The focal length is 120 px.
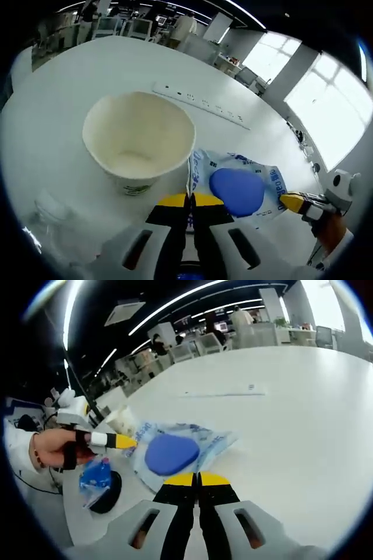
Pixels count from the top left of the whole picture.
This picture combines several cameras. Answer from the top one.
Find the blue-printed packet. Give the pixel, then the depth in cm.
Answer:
[240, 187], 15.8 cm

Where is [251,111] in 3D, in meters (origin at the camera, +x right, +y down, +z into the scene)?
(0.259, -0.114, 0.468)

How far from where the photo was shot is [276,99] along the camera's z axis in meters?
2.166

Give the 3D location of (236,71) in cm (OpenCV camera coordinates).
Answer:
(120.8, -178.9, 276.6)

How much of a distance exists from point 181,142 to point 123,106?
0.170 feet

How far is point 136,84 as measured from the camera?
0.734ft

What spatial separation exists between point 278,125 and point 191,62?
0.659 meters

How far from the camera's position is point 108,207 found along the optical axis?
0.087 metres

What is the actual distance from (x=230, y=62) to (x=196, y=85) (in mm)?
3016

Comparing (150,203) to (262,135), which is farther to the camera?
(262,135)

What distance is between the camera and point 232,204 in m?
0.135

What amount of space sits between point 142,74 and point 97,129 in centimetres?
26.2

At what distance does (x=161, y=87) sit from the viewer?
0.849 ft

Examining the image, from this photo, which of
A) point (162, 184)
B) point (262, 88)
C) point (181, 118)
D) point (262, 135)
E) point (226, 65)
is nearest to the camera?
point (181, 118)

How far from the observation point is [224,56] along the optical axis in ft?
9.425

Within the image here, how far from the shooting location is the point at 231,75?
256.4 cm

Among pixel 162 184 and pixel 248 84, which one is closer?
pixel 162 184

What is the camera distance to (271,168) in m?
0.202
